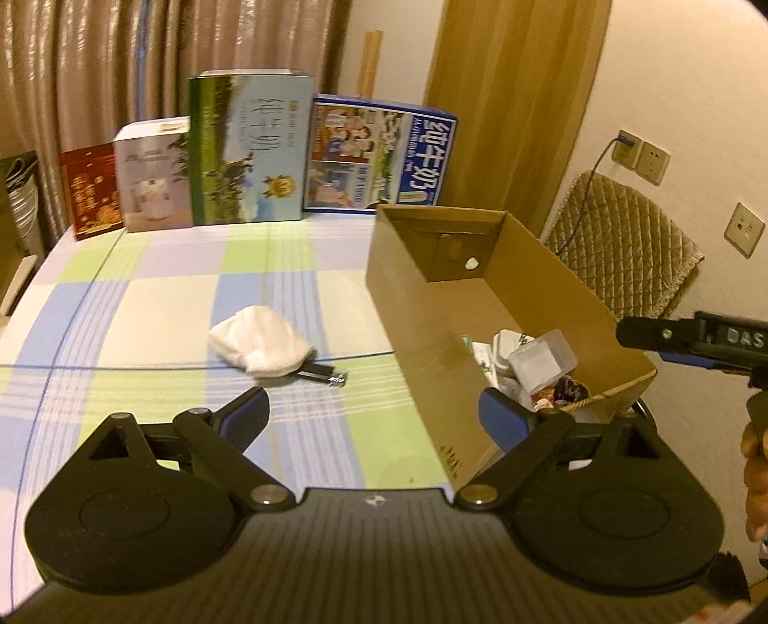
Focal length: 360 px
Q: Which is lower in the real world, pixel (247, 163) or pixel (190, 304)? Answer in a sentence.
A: Of pixel (247, 163) and pixel (190, 304), pixel (190, 304) is lower.
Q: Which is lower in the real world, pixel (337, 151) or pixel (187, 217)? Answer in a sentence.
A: The one that's lower is pixel (187, 217).
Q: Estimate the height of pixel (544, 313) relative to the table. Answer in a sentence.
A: Measured up from the table, pixel (544, 313) is at 6 centimetres.
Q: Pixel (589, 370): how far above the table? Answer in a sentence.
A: Pixel (589, 370) is 6 centimetres above the table.
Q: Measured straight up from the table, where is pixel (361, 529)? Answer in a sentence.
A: Pixel (361, 529) is 26 centimetres above the table.
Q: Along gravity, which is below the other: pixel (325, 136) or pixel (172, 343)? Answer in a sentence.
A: Of pixel (325, 136) and pixel (172, 343), pixel (172, 343) is lower.
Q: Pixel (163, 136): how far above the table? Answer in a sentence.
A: Relative to the table, the height of pixel (163, 136) is 18 centimetres.
